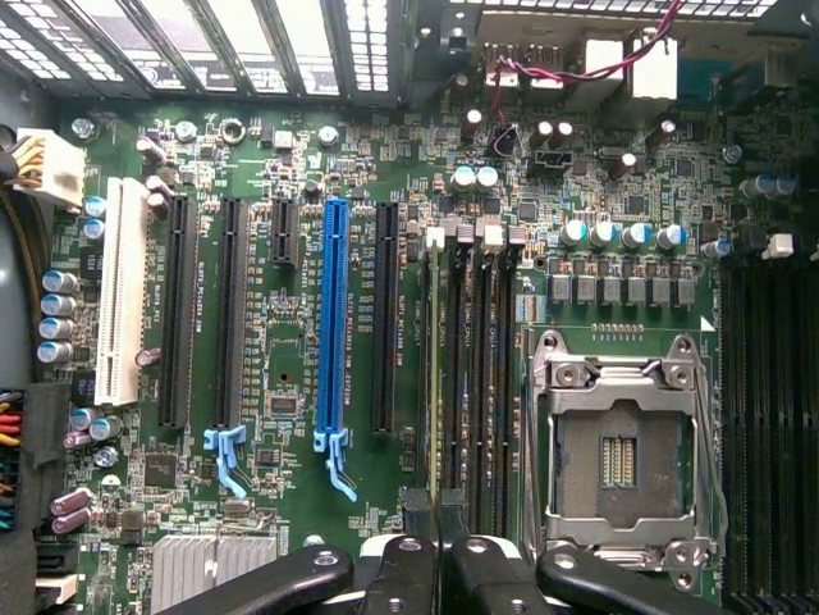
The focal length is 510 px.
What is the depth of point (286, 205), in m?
0.200
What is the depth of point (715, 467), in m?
0.206
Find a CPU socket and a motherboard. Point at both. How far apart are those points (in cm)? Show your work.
CPU socket: pixel (622, 450), depth ≈ 20.4 cm
Motherboard: pixel (296, 511), depth ≈ 20.1 cm
Difference across the image ≈ 13.4 cm
Depth difference = 20.4 - 20.1 = 0.3 cm
Distance = √(difference across the image² + depth difference²) = √(13.4² + 0.3²) = 13.4 cm
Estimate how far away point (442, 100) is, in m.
0.213
